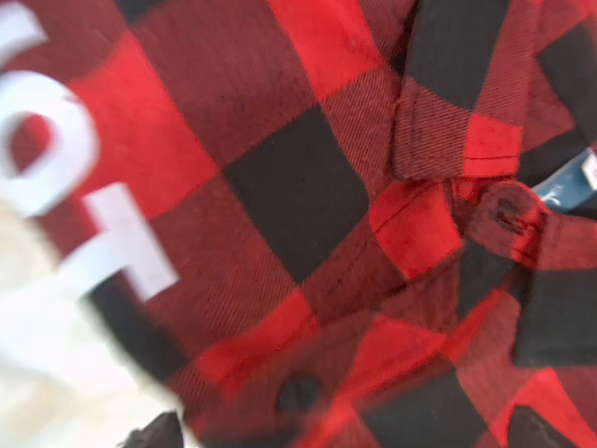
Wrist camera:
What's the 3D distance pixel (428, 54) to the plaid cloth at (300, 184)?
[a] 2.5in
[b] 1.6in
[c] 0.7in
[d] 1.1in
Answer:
a
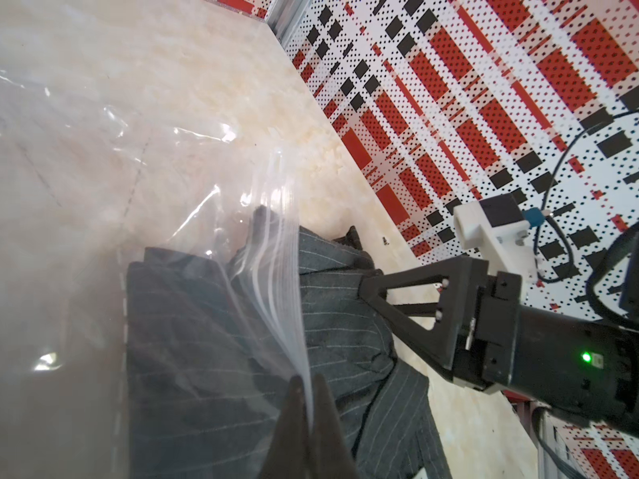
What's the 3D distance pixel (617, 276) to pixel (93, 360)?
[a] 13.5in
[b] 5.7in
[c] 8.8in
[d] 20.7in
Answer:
d
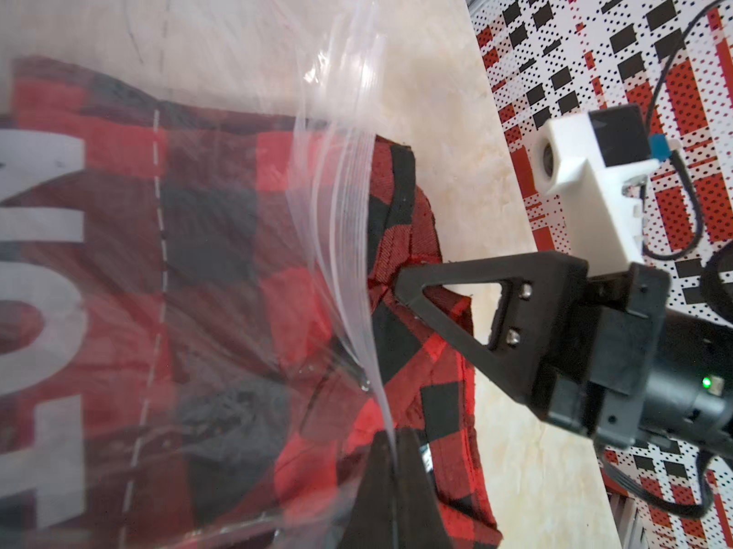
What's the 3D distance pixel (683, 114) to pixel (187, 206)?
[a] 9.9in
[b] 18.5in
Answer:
b
